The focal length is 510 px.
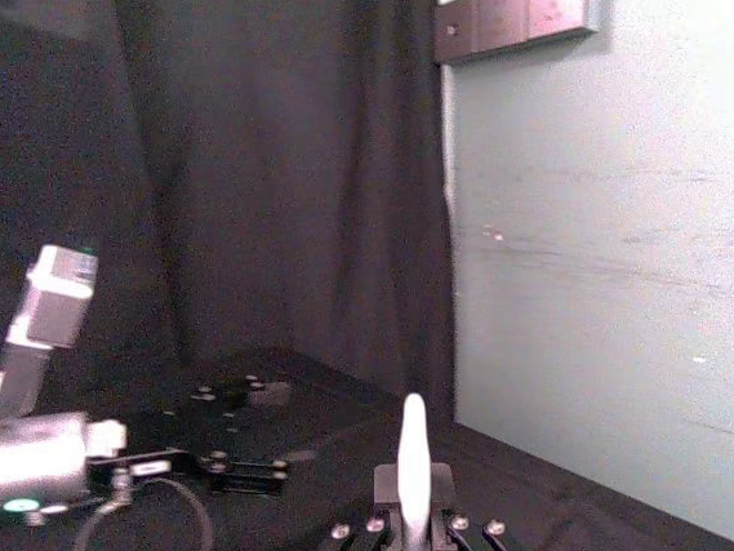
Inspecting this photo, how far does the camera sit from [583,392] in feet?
2.629

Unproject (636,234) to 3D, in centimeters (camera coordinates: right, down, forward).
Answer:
(37.8, -5.8, 70.3)

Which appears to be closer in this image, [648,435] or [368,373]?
[648,435]

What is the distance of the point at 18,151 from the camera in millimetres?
648

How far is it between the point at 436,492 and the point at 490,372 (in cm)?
82.9

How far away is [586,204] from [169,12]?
65.3cm

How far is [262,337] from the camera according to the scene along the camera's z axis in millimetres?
898

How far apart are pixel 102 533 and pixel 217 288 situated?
17.59 inches

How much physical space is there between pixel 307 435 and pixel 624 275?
0.498 m

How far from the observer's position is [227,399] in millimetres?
406

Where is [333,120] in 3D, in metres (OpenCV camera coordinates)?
(-0.055, -0.255, 0.845)

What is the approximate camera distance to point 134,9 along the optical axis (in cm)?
68.8

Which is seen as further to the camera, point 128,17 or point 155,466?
point 128,17

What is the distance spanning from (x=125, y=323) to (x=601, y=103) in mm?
755

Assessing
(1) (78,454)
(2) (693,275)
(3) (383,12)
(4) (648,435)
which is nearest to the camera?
(1) (78,454)

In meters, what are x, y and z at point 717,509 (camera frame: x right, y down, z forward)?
(0.484, 0.323, 0.676)

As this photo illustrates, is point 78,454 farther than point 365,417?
No

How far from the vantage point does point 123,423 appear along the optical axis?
363 millimetres

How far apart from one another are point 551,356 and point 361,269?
361mm

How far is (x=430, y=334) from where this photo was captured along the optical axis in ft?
3.120

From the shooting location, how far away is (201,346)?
84.1 cm

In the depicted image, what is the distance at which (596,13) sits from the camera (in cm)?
68.5

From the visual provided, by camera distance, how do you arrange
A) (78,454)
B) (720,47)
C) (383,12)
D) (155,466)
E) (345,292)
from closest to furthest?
1. (78,454)
2. (155,466)
3. (720,47)
4. (383,12)
5. (345,292)
